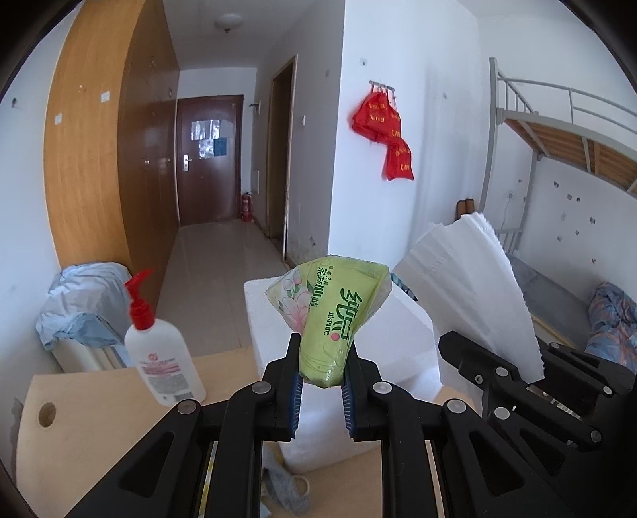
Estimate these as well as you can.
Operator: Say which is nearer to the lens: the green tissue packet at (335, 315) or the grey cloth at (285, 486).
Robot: The green tissue packet is closer.
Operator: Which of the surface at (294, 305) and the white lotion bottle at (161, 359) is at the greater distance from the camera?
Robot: Farther: the white lotion bottle at (161, 359)
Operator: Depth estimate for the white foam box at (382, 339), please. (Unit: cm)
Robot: It's about 21.1 centimeters away.
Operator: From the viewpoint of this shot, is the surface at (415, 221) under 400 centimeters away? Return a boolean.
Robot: true
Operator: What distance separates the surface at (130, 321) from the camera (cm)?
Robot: It's 104.4 centimeters away.
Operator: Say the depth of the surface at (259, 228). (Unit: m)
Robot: 3.279 meters.
